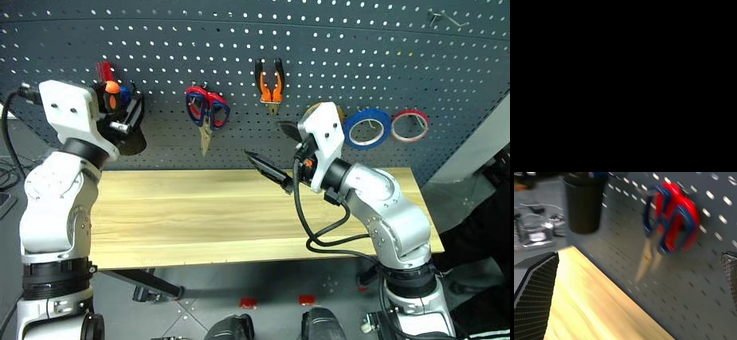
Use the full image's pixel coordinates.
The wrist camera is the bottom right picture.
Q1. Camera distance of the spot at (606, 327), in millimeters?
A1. 454

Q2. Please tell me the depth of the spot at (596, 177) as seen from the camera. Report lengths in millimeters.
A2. 342

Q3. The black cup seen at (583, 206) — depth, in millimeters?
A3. 372

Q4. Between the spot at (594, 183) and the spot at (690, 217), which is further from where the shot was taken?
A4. spot at (594, 183)

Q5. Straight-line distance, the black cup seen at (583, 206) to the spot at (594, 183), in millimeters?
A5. 44

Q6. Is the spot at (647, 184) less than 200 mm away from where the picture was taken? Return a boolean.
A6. False

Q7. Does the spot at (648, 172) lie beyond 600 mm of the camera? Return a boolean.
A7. False

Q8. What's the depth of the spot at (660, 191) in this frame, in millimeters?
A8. 294

